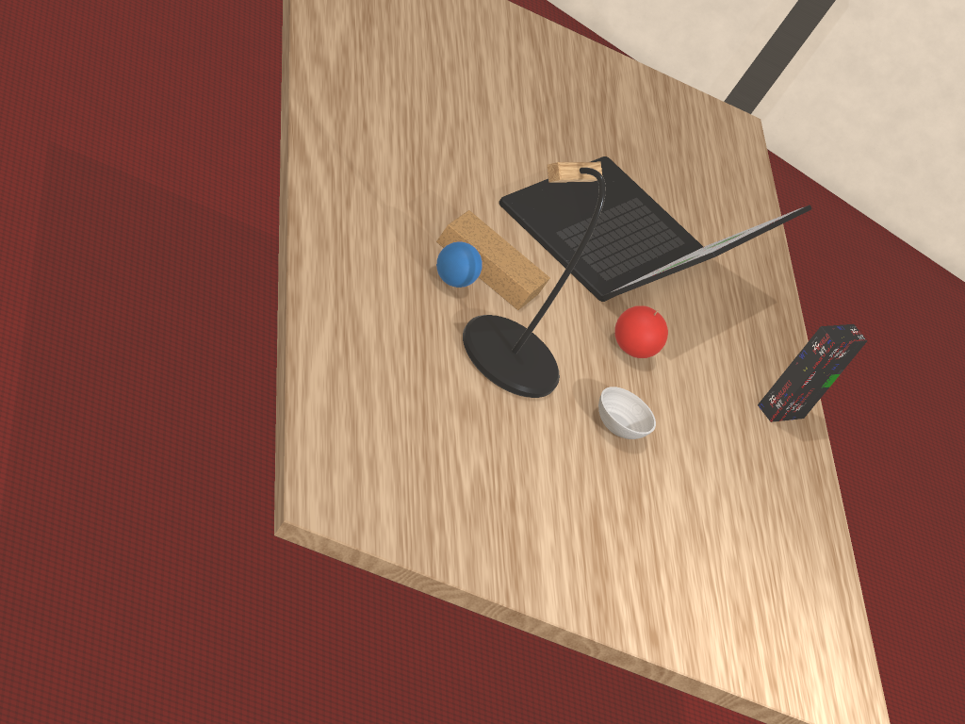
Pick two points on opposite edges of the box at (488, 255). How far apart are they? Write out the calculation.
Physical size ≈ 16.7 cm
Opposite edges: (450, 224), (536, 295)
Apparent size = √((536 - 450)² + (295 - 224)²) = 112 px
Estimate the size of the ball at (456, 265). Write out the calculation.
Physical size ≈ 6.6 cm
Opposite edges: (439, 274), (479, 254)
Apparent size = √((479 - 439)² + (274 - 254)²) = 45 px
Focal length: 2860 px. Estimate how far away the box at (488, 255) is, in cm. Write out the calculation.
Distance = focal length × physical size / apparent size = 2860 × 16.7 / 112 = 426.4 cm
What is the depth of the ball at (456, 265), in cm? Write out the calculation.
Distance = focal length × physical size / apparent size = 2860 × 6.6 / 45 = 419.5 cm
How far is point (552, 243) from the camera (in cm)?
440.6
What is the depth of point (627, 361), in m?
4.295
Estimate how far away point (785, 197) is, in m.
6.884
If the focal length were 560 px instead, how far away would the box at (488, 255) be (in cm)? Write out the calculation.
Distance = focal length × physical size / apparent size = 560 × 16.7 / 112 = 83.5 cm
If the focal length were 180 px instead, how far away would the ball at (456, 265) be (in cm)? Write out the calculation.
Distance = focal length × physical size / apparent size = 180 × 6.6 / 45 = 26.4 cm
